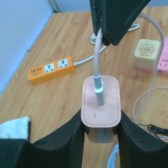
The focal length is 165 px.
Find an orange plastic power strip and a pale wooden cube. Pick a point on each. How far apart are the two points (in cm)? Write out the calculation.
Orange plastic power strip: at (51, 69), depth ≈ 53.8 cm
Pale wooden cube: at (147, 49), depth ≈ 41.0 cm
Difference in the image plane ≈ 28.1 cm
Depth difference = 53.8 - 41.0 = 12.8 cm
Straight-line distance = √(difference in the image plane² + depth difference²) = √(28.1² + 12.8²) = 30.9 cm
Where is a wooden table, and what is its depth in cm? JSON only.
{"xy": [60, 100], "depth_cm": 50.0}
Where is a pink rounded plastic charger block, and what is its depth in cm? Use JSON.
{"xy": [102, 110], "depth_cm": 11.3}
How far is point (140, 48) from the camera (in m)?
0.42
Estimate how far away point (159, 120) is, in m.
0.40
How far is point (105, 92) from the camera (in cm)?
12.0
